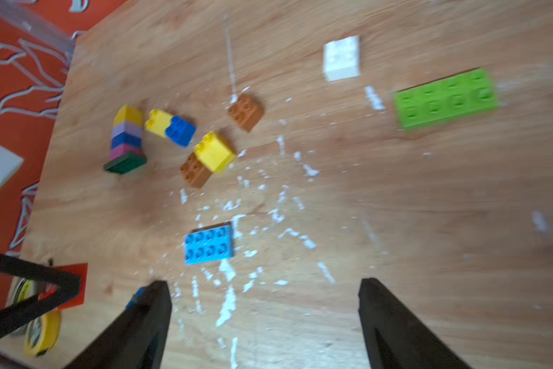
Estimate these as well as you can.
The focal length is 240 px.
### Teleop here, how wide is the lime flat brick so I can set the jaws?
0.034 m wide.

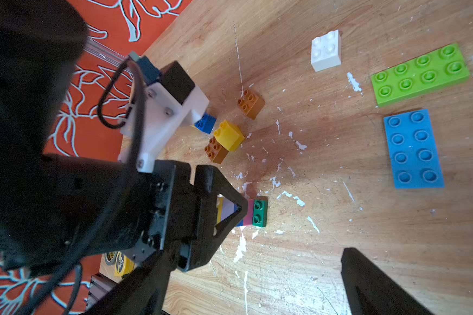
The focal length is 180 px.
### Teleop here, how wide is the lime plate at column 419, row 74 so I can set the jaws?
0.033 m wide.

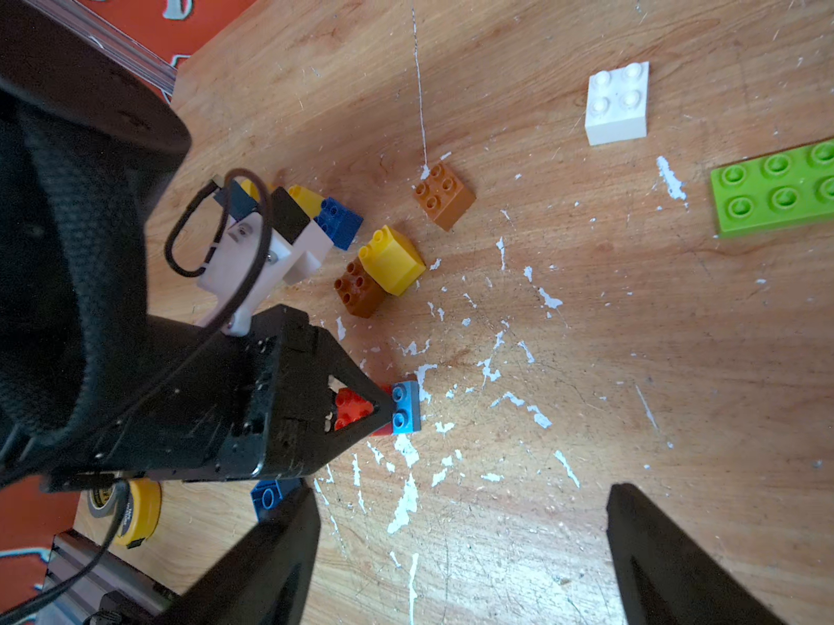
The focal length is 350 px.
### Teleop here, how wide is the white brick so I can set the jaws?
0.032 m wide.

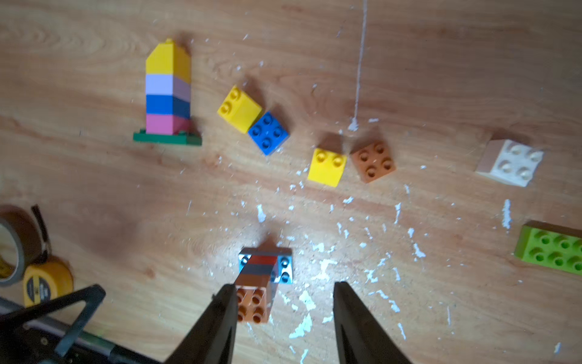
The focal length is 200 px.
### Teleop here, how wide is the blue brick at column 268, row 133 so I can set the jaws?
0.034 m wide.

